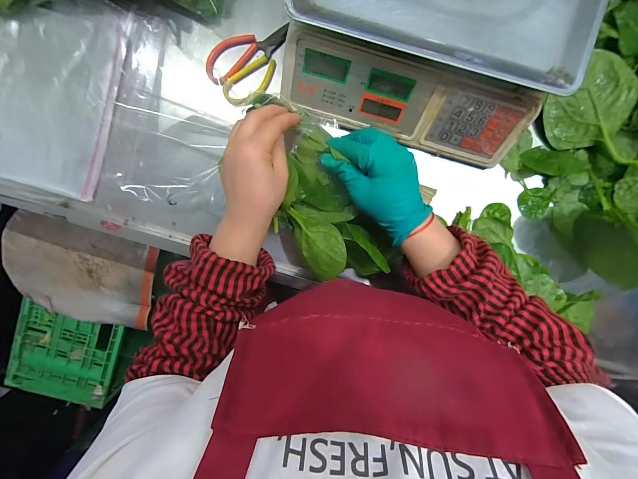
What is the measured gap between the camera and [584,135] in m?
0.403

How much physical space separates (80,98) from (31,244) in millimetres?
409

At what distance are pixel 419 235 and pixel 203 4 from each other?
15.90 inches

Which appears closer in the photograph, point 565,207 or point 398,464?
point 398,464

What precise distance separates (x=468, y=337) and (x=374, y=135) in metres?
0.205

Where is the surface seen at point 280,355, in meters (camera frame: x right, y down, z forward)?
(-0.029, 0.086, 0.209)

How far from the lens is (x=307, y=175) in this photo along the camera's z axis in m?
0.329

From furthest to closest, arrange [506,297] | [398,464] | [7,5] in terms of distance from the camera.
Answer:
[7,5]
[506,297]
[398,464]

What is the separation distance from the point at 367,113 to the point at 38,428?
1105 mm

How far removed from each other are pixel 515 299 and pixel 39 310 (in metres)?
0.919

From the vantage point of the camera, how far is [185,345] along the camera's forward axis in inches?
10.99

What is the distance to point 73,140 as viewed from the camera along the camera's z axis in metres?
0.403

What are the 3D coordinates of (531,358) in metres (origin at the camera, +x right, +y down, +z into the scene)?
(0.192, 0.107, 0.256)

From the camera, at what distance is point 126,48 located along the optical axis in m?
0.388

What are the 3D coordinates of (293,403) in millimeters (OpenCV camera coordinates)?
(-17, 106, 183)

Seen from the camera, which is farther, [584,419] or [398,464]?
[584,419]

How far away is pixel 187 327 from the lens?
0.280 meters

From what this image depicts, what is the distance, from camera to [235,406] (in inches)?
7.00

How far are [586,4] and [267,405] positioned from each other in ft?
1.635

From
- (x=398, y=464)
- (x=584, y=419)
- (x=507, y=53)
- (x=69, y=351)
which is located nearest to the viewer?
(x=398, y=464)

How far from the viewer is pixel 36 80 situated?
38.8 centimetres

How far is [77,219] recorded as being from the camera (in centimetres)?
43.5
